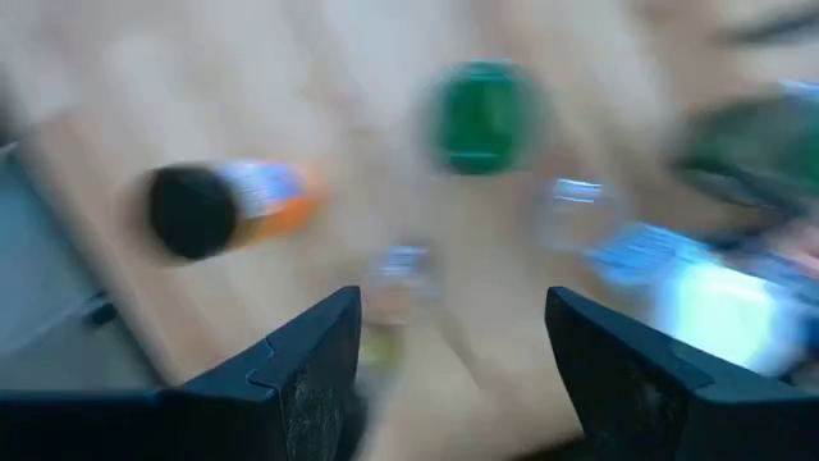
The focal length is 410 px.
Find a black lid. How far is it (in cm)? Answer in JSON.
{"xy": [192, 205], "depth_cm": 18.3}
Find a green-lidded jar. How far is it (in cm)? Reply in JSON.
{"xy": [488, 106], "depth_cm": 15.9}
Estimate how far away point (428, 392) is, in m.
0.30
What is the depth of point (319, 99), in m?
0.28
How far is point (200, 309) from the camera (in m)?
0.32
